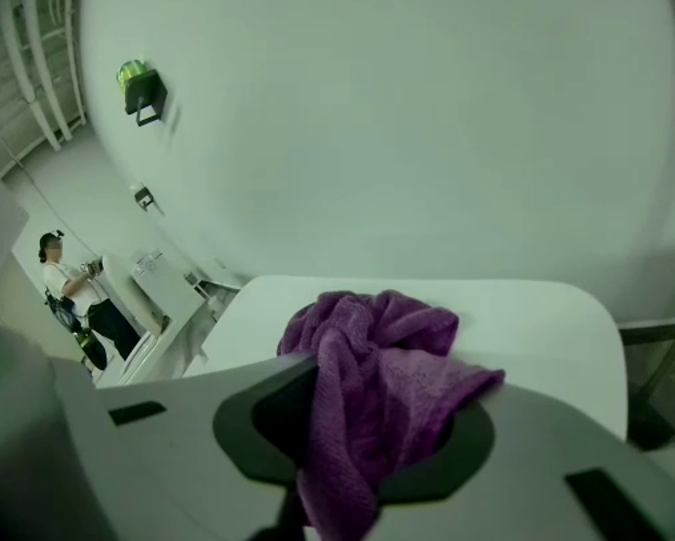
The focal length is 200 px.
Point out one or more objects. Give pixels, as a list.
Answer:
- purple cloth (378,367)

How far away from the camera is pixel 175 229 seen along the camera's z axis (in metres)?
1.430

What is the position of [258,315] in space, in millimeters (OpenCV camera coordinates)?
(-108, 62, 270)

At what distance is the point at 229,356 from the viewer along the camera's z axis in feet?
0.788

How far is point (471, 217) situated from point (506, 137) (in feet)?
0.458

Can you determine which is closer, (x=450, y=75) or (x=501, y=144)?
(x=450, y=75)

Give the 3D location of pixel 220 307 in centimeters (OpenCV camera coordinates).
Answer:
(-105.6, 34.0, 170.0)

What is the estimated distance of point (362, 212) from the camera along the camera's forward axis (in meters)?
0.397

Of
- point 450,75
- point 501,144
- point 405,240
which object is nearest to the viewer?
point 450,75

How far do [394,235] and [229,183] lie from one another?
0.513 m

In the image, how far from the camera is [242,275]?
3.979 feet

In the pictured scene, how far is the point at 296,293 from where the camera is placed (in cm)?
26.1

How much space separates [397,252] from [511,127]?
12.55 inches

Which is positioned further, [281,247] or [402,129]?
[281,247]

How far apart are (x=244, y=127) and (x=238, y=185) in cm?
20.2

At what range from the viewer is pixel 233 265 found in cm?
117.6

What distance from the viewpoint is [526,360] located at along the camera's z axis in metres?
0.087

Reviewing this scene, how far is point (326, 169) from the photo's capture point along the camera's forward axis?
1.177 ft
